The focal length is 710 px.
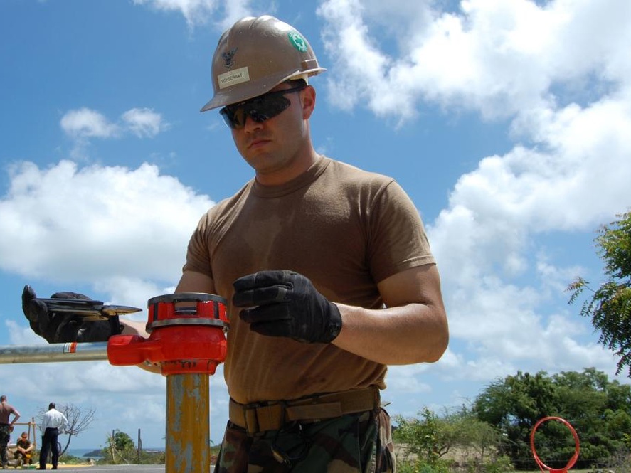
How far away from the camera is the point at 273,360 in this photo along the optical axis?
2.46 meters

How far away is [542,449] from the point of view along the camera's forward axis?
2354 cm

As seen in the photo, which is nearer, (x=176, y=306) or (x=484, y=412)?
(x=176, y=306)

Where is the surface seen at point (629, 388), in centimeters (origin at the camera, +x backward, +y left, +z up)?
(-2929, -1292, -624)

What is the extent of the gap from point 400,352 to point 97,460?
24.3m

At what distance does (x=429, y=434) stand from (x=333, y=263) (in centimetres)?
1348

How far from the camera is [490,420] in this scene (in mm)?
26153

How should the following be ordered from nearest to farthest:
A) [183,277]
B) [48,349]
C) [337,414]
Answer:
[48,349], [337,414], [183,277]

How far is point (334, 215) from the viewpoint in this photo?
2.50 m

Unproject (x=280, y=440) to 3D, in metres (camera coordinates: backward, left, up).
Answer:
(-2.35, 0.12, -0.68)

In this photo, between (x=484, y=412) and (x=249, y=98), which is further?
(x=484, y=412)

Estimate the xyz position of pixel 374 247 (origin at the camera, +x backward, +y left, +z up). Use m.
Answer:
(-2.47, -0.21, -0.04)

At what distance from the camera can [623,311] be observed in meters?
15.3

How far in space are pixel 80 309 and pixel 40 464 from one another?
13.9m

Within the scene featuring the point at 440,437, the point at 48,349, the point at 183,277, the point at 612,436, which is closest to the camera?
the point at 48,349

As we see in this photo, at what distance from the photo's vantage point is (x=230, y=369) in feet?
8.66

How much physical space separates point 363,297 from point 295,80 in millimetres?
850

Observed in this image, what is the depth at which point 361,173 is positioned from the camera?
2654 mm

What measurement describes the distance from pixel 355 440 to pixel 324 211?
0.79 m

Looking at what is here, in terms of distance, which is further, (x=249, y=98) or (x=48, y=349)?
(x=249, y=98)

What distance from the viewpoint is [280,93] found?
2.59 meters

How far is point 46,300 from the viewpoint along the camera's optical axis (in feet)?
7.65

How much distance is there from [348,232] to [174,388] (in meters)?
1.02
